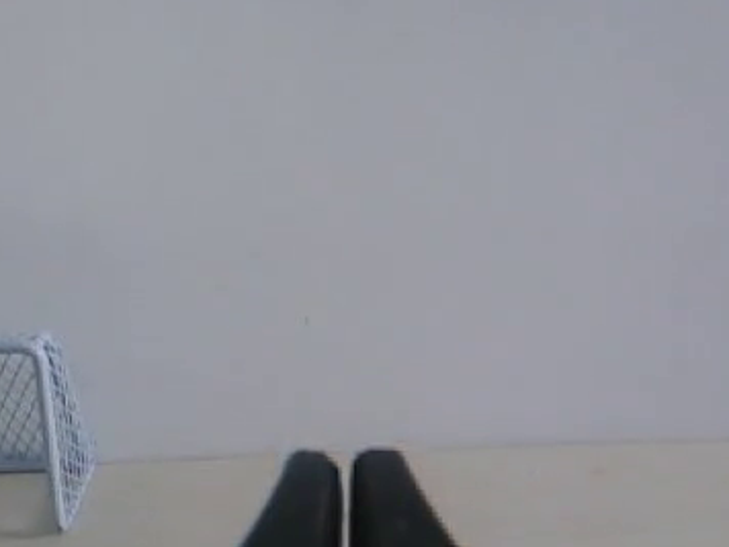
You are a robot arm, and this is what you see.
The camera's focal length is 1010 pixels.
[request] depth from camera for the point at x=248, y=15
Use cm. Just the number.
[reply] 63
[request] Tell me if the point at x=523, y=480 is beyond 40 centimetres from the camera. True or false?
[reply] true
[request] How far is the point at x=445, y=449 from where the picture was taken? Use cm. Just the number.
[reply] 73
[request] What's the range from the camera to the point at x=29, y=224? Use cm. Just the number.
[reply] 67
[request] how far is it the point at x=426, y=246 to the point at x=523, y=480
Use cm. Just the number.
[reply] 17
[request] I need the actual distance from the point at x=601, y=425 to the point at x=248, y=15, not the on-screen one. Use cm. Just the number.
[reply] 37
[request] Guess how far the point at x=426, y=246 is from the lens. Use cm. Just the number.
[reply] 68
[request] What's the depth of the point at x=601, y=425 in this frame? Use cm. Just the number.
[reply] 72
